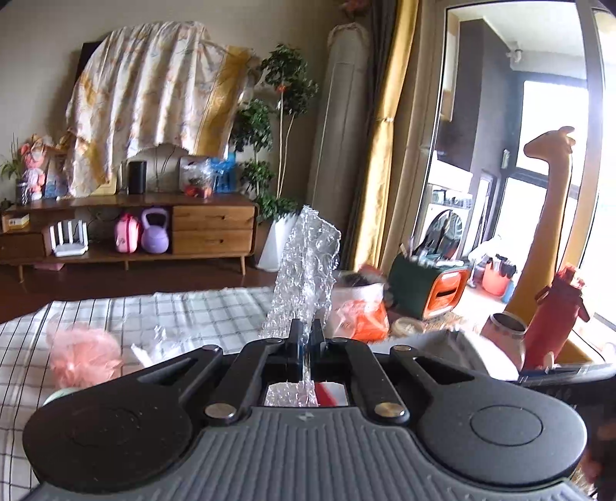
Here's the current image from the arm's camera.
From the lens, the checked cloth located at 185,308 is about 56 cm away.
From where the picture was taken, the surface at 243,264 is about 178 cm away.
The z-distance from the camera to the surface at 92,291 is 127 cm.
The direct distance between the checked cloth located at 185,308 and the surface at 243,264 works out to 123 cm.
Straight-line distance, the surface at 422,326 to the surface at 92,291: 158 cm.
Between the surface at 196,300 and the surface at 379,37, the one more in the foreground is the surface at 196,300.
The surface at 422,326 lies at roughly 61 cm from the camera.
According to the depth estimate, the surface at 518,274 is 204 cm from the camera.
